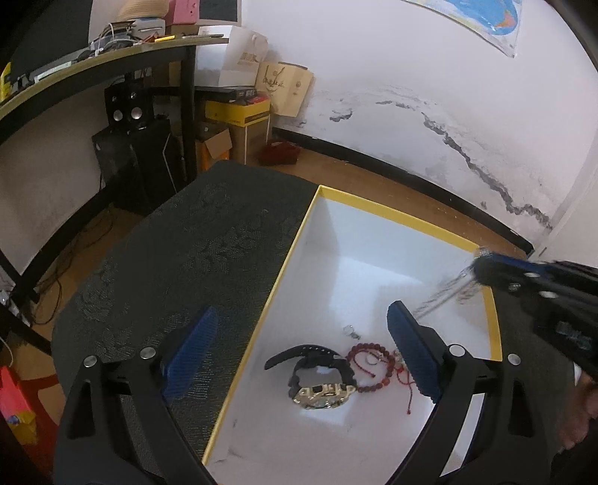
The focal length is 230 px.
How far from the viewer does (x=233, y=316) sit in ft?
0.819

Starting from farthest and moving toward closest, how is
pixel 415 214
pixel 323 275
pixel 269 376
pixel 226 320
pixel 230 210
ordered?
pixel 415 214 → pixel 230 210 → pixel 323 275 → pixel 226 320 → pixel 269 376

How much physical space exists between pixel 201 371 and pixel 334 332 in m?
0.159

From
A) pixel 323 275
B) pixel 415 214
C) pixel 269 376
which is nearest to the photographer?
pixel 269 376

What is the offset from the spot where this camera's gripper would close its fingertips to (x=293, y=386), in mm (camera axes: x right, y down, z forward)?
(-5, 103, 56)

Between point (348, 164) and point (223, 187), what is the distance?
129.0 cm

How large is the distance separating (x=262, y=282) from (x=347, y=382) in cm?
16.1

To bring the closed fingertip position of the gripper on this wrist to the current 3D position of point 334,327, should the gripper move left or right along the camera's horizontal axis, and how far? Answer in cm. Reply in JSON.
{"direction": "right", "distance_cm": 4.2}

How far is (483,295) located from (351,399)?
19.9 cm

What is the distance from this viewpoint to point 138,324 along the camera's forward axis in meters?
0.212

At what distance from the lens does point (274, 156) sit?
1.317 m

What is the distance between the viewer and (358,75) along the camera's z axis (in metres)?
1.104

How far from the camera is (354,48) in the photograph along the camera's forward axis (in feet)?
3.234

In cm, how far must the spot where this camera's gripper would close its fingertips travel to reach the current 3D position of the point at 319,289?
16.8

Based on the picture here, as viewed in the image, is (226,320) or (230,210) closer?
(226,320)

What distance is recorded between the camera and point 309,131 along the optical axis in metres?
1.484

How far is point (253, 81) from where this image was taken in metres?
1.160

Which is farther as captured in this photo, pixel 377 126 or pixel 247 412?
pixel 377 126

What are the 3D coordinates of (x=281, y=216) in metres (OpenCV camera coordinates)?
(-0.030, -0.041, 0.382)

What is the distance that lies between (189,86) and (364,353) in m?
0.862

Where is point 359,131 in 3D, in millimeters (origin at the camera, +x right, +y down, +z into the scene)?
(396, -726, 1362)

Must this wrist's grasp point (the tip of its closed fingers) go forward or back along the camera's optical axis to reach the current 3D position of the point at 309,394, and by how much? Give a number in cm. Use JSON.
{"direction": "forward", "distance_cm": 3.8}

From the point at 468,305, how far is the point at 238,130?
1184 millimetres

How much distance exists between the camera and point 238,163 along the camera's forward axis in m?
0.479

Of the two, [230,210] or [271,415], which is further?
[230,210]

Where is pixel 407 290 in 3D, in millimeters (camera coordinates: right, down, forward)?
(164, 74, 315)

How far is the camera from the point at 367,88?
114.7 centimetres
